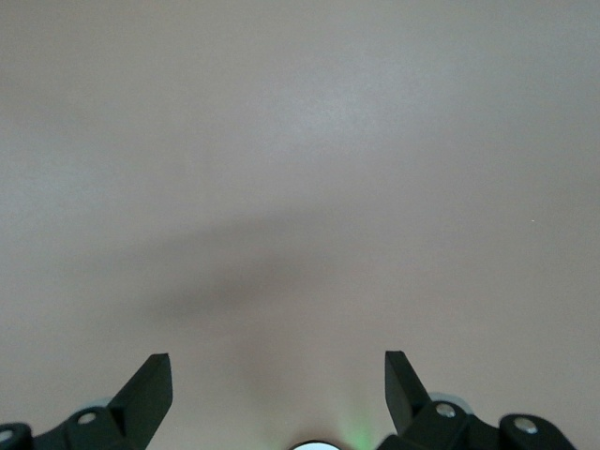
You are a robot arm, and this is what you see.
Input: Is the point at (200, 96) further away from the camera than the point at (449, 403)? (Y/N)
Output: Y
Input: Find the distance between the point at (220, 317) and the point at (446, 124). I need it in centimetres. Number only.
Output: 51.4
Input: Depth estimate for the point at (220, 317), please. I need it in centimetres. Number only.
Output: 65.9
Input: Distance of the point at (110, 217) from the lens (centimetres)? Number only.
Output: 62.2
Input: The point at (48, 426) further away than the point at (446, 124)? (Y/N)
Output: Y
